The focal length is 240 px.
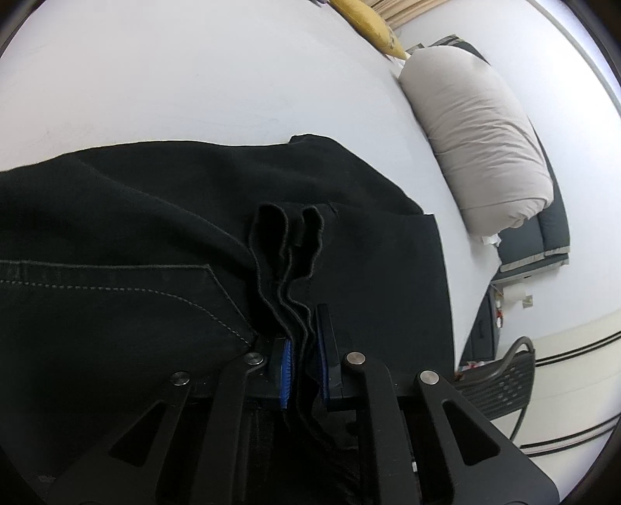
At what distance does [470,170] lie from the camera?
49.0 cm

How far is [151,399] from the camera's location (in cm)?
5.1

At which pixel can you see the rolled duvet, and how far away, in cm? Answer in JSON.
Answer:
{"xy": [477, 143], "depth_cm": 45.0}

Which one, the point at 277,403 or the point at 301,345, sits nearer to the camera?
the point at 277,403

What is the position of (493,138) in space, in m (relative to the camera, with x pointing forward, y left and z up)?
(0.406, -0.467, 0.287)

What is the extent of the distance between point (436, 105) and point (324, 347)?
748mm

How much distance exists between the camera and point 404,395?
62mm

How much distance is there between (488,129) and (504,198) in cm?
18.1

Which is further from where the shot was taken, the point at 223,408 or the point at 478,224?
the point at 478,224

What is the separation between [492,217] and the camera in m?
0.465

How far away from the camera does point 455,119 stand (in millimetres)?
488

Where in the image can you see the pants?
[155,218]

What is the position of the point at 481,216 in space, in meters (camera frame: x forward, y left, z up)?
(0.496, -0.456, 0.099)

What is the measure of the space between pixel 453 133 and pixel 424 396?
0.697 m

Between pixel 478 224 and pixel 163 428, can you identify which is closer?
pixel 163 428

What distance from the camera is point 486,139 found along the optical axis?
1.392 feet

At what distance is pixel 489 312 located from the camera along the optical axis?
53.05 inches

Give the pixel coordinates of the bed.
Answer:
[193,77]

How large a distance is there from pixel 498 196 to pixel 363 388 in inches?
24.14

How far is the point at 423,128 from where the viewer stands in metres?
0.594
